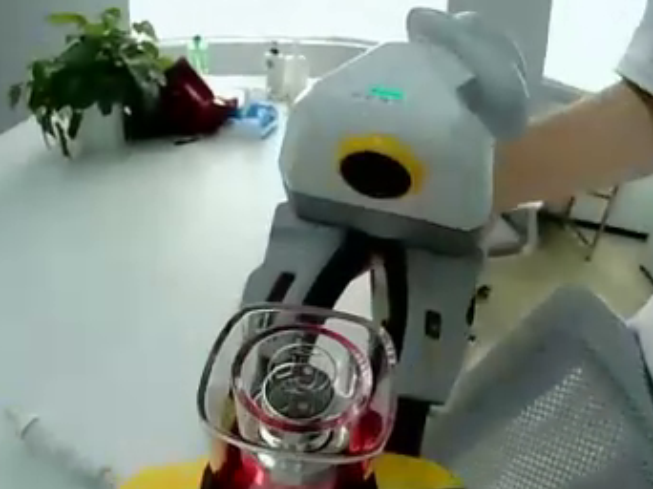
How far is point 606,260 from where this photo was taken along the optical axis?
218.3cm

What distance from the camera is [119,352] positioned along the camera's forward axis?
34.9 centimetres

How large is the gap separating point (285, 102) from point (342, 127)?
120.1 centimetres

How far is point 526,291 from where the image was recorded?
6.000 feet

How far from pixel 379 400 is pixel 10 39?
118.72 inches

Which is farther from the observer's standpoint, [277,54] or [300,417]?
[277,54]

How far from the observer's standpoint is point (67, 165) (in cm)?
75.1

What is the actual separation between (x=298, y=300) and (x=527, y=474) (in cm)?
18.6

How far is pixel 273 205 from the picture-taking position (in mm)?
628

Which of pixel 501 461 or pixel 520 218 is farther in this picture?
pixel 520 218

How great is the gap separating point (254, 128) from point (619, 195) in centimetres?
270.2

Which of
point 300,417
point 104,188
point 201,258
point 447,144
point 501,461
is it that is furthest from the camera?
point 104,188

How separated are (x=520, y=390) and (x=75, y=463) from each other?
310mm

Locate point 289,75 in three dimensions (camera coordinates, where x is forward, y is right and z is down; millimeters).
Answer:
(1339, -119, -598)

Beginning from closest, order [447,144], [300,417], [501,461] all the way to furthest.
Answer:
[300,417], [447,144], [501,461]

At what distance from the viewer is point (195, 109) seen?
0.890m

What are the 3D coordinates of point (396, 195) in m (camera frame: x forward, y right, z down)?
(0.135, 0.024, -0.016)

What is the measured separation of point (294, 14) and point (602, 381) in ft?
7.483

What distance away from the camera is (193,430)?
0.291m

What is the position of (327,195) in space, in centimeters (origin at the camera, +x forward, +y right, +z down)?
(14.7, 0.0, -1.8)

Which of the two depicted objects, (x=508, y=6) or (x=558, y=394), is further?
(x=508, y=6)

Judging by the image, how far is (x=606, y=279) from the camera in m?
1.996

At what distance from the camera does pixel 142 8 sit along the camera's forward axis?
188.5 centimetres
